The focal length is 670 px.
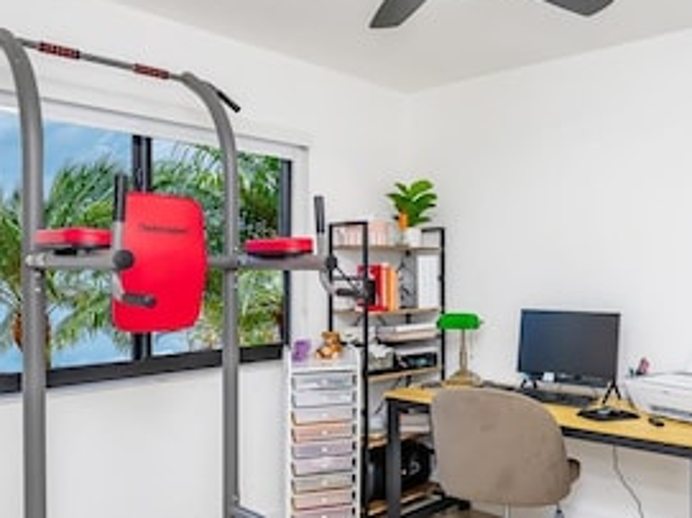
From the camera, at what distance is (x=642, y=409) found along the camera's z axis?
104 inches

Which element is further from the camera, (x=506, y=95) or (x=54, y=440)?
(x=506, y=95)

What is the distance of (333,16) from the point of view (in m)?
2.94

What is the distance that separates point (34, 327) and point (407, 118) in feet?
8.33

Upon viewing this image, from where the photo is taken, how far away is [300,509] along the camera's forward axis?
3154 mm

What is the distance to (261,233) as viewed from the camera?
3.53 meters

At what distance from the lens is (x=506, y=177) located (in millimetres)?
3552

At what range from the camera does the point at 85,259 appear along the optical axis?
1.91 meters

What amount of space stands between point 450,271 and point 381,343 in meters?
0.59

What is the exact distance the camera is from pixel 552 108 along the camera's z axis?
3337mm

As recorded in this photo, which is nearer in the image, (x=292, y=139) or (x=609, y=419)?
(x=609, y=419)

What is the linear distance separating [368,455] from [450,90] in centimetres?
207

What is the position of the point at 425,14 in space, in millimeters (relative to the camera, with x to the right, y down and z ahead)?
(352, -1017, 2829)

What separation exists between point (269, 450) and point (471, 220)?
1595 millimetres

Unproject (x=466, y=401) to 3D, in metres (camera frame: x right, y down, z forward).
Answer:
(0.48, 0.56, 2.59)

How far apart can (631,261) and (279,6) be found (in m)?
1.91

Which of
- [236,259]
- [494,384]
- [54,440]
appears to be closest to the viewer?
[236,259]

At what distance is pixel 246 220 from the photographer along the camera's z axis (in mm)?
3479

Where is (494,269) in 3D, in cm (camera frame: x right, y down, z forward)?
(83, 6, 360)

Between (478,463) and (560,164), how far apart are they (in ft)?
5.19

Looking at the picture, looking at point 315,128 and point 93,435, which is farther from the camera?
point 315,128

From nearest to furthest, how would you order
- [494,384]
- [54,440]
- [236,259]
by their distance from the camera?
1. [236,259]
2. [54,440]
3. [494,384]

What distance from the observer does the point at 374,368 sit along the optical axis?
3.49 meters
